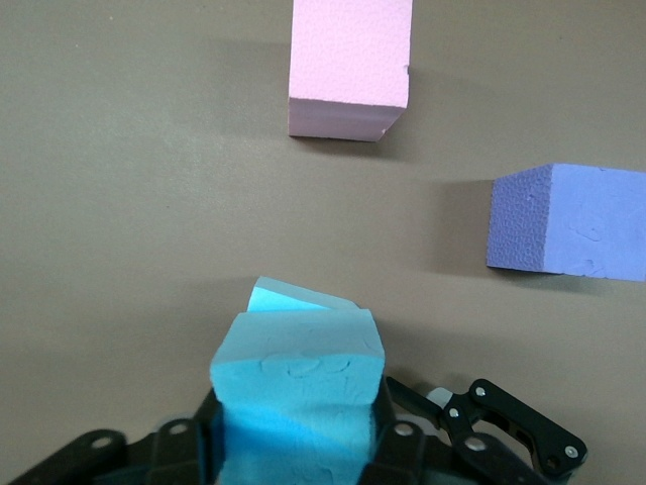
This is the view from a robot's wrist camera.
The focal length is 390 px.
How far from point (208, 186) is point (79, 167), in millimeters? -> Roughly 78 mm
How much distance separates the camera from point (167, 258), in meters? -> Roughly 0.241 m
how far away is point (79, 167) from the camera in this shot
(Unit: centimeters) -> Roughly 23.5 cm
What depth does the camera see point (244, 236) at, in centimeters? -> Roughly 24.5 cm
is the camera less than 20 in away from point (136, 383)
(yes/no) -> Yes
